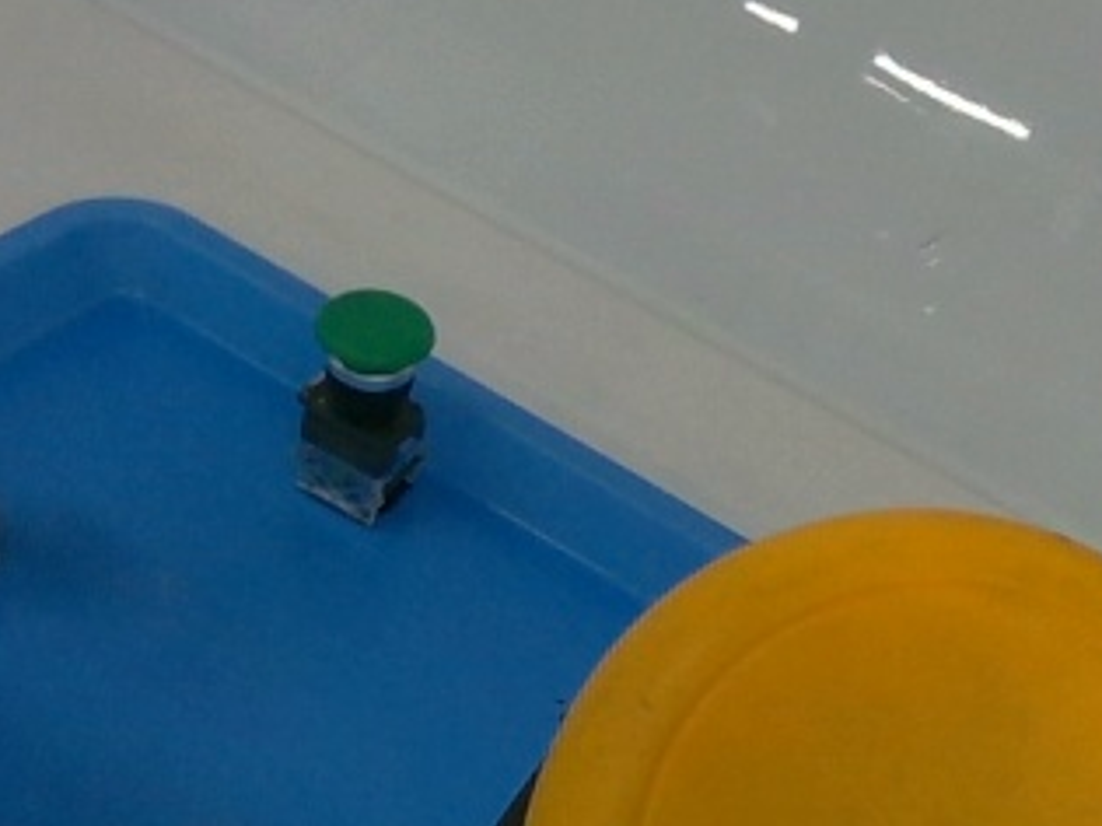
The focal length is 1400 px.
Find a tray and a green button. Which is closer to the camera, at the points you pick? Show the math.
Tray: at (148, 796), depth ≈ 39.1 cm
Green button: at (372, 334), depth ≈ 44.0 cm
Comparison: 39.1 < 44.0
Closer to the camera: tray
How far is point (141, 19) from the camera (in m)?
0.690
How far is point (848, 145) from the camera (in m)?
0.591
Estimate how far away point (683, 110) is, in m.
0.612
